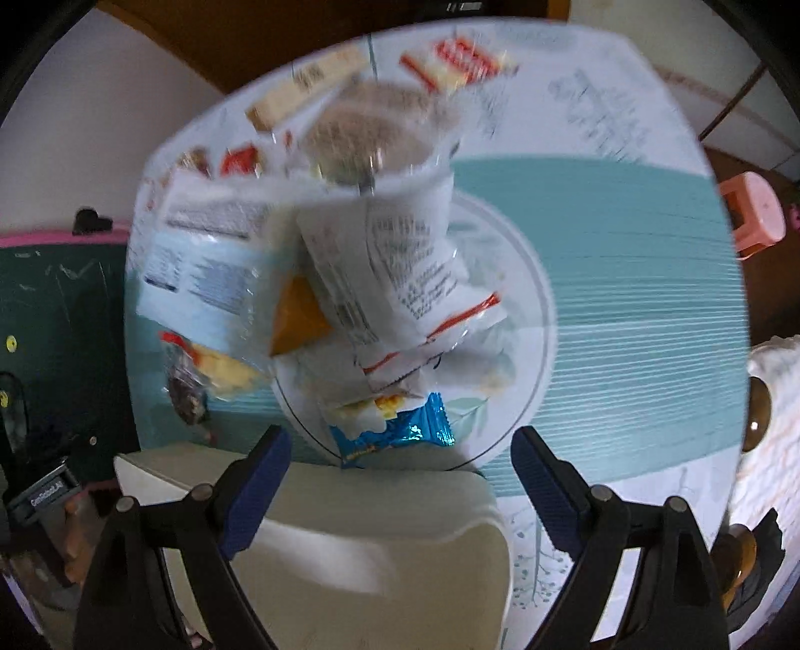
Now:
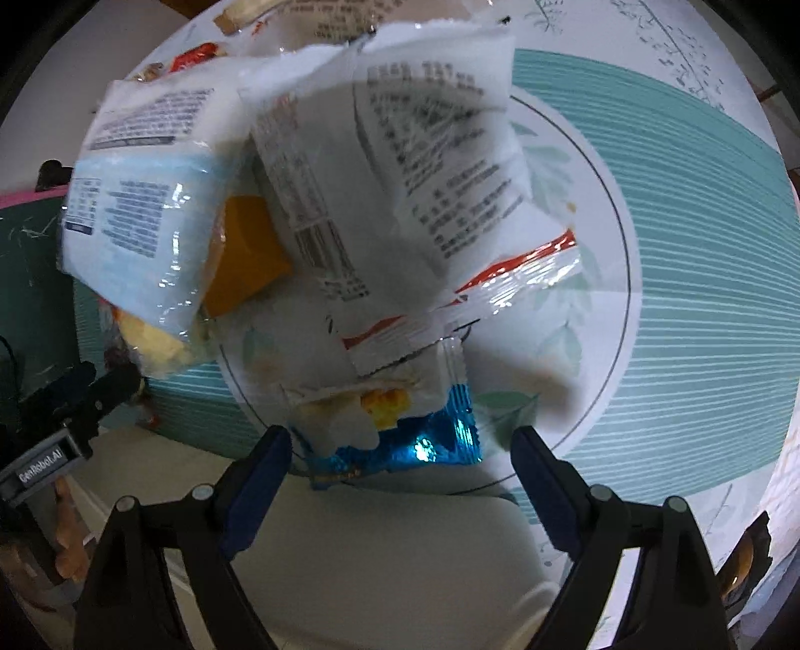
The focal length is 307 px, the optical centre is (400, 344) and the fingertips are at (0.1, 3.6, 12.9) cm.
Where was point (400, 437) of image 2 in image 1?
[399, 424]
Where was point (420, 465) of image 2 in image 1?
[414, 443]
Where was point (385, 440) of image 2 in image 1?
[390, 426]
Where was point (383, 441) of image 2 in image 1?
[389, 426]
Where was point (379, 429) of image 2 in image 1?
[386, 419]
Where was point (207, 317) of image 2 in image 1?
[268, 356]
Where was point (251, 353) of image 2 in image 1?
[300, 380]
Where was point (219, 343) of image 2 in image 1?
[274, 375]
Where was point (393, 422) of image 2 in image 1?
[394, 414]
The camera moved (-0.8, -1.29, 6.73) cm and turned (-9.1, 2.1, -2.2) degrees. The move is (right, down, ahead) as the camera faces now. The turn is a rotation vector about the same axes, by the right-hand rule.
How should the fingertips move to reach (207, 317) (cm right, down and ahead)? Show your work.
Same point in image 1: (268, 356)
Lens distortion: too large to triangulate
Depth by eye: about 11.4 cm
Right of the camera: about -8.4 cm
Down from the camera: about -1.2 cm
Offset = (right, down, depth) - fingertips = (-8.4, -1.2, 11.4) - (0.1, 3.6, 12.9) = (-8.5, -4.8, -1.5) cm
Would closing now pinch that exact spot? no
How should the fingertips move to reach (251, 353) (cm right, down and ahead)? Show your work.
Same point in image 1: (300, 380)
Lens distortion: too large to triangulate
Depth by eye: about 12.5 cm
Right of the camera: about -6.6 cm
Down from the camera: about 0.4 cm
Offset = (right, down, depth) - fingertips = (-6.6, 0.4, 12.5) - (0.1, 3.6, 12.9) = (-6.7, -3.2, -0.4) cm
Would closing now pinch that exact spot? no
